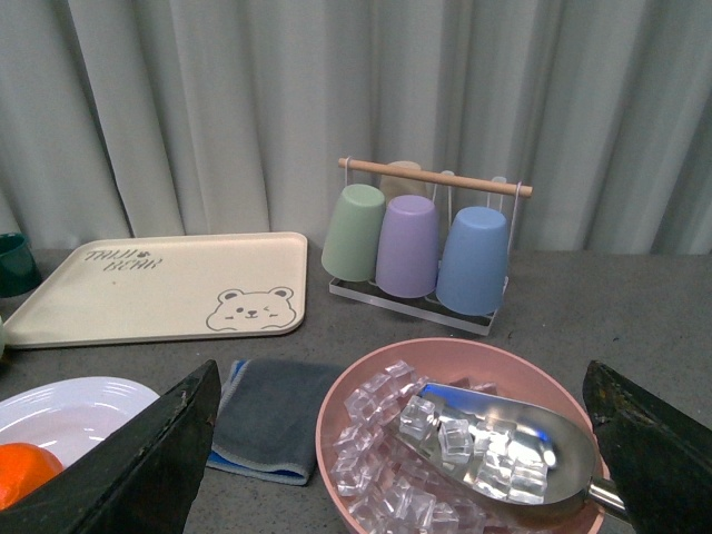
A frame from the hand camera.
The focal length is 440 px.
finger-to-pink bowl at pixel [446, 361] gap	31.2 cm
